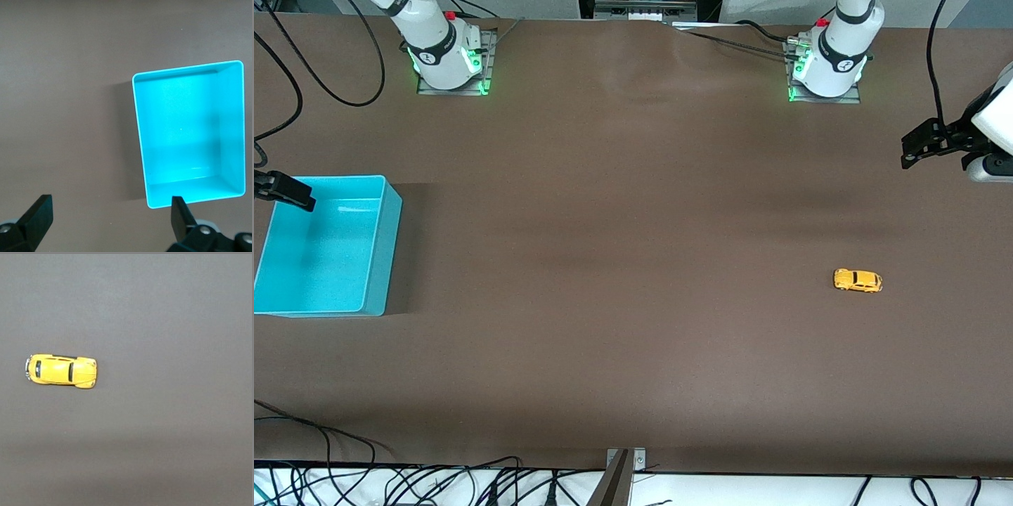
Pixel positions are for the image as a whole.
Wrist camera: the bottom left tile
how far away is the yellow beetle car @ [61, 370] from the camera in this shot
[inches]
21.6
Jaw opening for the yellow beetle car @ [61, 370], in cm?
4.3
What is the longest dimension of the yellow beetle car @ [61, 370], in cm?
11.4
